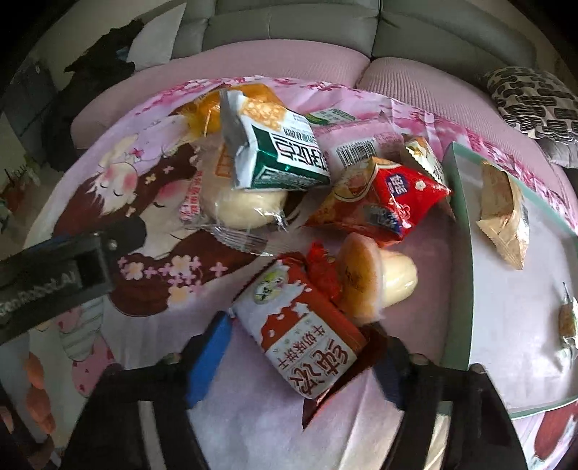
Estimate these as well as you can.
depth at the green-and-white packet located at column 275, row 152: 9.7 centimeters
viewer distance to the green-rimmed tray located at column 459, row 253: 11.9 centimeters
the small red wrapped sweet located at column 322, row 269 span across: 1.4 centimeters
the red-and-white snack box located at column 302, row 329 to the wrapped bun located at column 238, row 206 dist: 7.3 centimeters
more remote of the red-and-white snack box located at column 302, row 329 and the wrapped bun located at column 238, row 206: the wrapped bun
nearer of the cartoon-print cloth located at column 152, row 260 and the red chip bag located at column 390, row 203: the red chip bag
